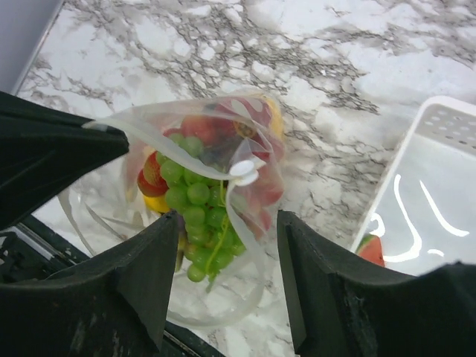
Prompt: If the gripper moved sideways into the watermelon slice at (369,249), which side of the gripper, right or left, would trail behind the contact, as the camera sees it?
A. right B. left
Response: B

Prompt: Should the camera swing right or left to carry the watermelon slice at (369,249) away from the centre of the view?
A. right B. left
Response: B

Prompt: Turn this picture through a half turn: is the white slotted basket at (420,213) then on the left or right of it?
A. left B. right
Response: A

